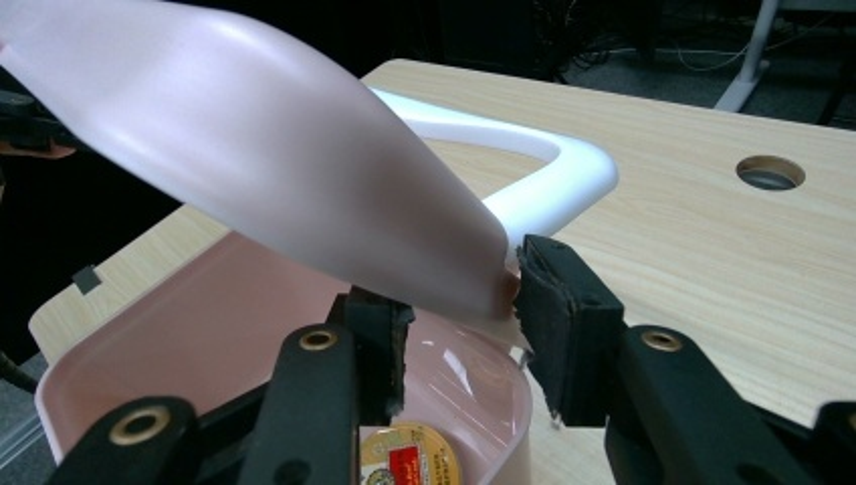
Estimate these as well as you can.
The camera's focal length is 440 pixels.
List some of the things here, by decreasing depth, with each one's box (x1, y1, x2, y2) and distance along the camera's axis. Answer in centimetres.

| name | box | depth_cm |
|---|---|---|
| pink plastic bin | [36, 232, 531, 485] | 29.3 |
| yellow round can | [361, 422, 462, 485] | 26.0 |

